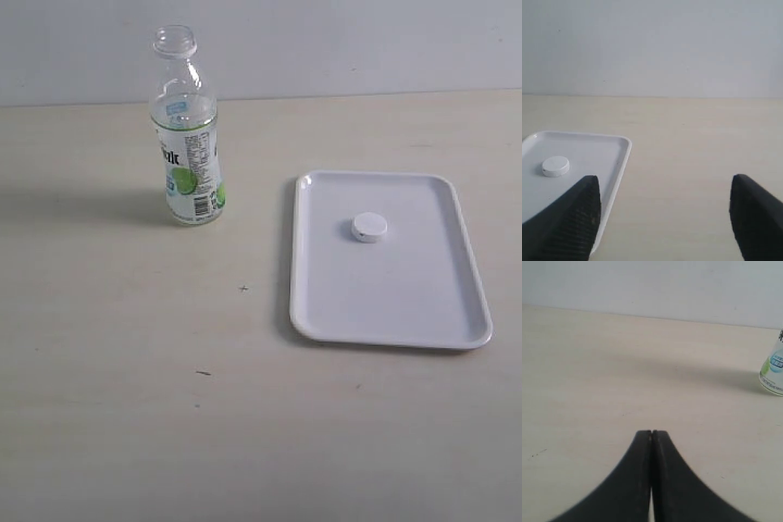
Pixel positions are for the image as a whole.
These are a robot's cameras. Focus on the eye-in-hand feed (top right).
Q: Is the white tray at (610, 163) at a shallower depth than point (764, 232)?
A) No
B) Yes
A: A
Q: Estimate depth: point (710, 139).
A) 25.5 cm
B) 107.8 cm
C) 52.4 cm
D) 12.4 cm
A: C
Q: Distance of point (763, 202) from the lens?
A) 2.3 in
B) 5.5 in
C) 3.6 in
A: C
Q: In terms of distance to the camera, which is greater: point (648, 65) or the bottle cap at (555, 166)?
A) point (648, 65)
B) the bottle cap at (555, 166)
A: A
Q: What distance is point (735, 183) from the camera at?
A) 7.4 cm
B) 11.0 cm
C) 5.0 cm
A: B
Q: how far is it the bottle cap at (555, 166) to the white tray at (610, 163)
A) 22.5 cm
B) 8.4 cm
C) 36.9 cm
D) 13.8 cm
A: B
